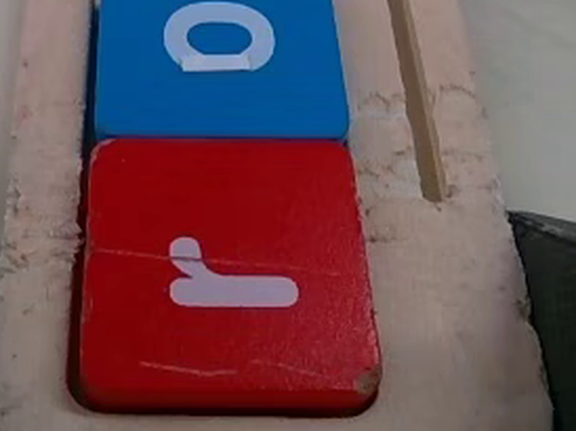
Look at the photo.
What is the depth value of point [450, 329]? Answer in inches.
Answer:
Estimated at 3.7 inches.
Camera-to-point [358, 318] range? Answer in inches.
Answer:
It's 3.5 inches away.
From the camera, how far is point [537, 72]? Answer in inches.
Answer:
It's roughly 4.5 inches from the lens.
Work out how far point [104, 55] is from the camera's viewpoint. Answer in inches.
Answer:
Close to 3.8 inches.
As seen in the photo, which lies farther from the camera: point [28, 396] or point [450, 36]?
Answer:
My answer is point [450, 36].
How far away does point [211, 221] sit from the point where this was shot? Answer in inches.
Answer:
I'd estimate 3.5 inches.
